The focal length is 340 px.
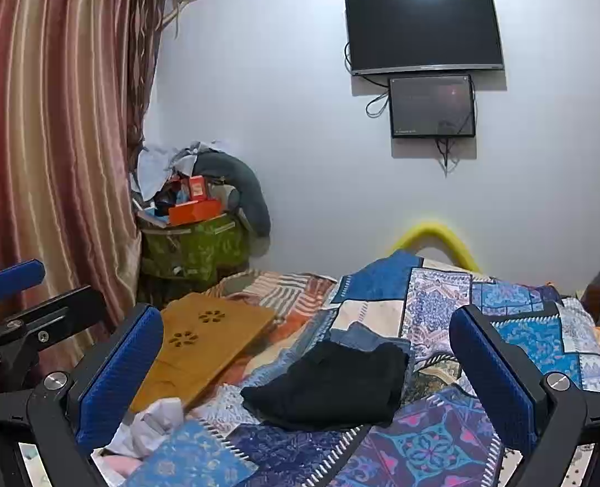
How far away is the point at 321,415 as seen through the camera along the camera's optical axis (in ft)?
1.497

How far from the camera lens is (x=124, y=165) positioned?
1.675m

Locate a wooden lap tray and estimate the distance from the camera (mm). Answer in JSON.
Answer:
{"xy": [203, 351], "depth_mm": 791}

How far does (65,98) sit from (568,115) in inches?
95.31

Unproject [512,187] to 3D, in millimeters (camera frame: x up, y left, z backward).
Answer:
(243, -990, -1358)

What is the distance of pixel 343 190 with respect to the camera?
1.700 metres

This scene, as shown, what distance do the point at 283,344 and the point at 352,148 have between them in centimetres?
111.5

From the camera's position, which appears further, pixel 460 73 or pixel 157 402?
pixel 460 73

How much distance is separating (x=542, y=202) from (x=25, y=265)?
1758 mm

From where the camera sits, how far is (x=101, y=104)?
148.9 cm

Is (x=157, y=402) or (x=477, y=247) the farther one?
(x=477, y=247)

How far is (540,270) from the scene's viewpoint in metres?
1.399

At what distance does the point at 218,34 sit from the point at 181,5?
1.407 feet

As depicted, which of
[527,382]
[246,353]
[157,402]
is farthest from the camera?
[246,353]

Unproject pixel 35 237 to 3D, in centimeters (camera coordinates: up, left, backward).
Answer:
(0.0, 116.7, -118.2)

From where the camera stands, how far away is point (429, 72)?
131.9 centimetres

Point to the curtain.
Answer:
[9,123]

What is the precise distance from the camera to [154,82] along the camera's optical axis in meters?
1.985

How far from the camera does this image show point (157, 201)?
173.0 cm
